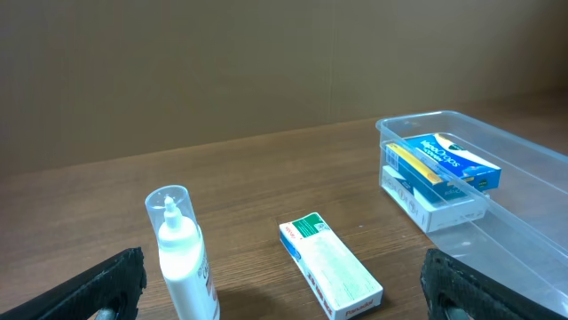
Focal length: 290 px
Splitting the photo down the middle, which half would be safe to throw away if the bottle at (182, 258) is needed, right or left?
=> right
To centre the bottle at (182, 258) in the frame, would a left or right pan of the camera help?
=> left
